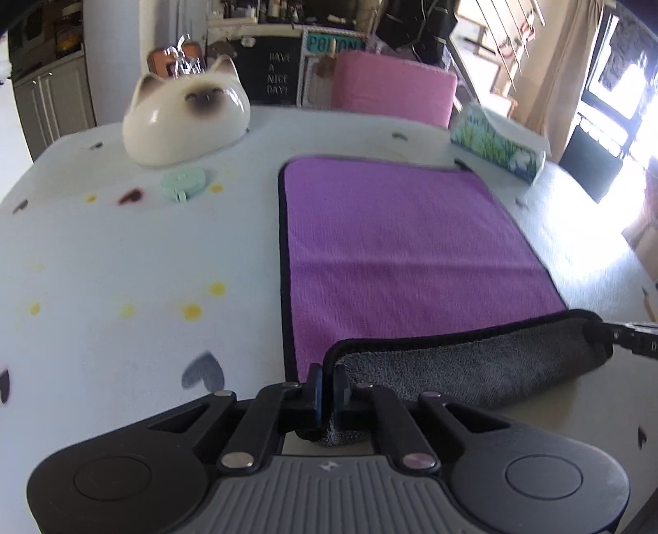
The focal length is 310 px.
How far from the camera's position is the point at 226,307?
209 mm

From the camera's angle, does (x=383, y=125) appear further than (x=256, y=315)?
Yes

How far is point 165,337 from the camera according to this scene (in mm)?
188

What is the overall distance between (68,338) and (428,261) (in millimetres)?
308

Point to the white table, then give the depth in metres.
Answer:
[123, 263], 0.219 metres

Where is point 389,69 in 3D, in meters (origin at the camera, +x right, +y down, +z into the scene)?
(0.346, -1.278, 1.329)

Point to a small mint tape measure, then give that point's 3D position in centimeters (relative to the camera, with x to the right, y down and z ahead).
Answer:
(183, 183), at (-15.0, -12.1, 27.9)

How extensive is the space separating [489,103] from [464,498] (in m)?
2.482

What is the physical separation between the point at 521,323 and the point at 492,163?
1.256 feet

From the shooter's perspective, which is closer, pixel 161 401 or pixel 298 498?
pixel 298 498

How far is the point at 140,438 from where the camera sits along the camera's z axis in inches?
2.44

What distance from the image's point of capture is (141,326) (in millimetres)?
189

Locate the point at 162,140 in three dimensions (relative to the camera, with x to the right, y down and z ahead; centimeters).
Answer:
(-19.2, -18.4, 28.3)

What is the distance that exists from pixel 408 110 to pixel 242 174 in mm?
1673

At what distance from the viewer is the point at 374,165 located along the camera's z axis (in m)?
0.356

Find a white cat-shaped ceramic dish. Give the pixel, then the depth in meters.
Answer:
(187, 119), 0.280 meters

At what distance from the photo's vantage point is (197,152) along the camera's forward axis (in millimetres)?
320

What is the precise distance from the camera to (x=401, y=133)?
0.456m

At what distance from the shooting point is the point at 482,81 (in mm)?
1530

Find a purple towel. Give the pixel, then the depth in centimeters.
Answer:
[403,242], 27.0 centimeters

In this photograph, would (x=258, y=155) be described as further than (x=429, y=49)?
No
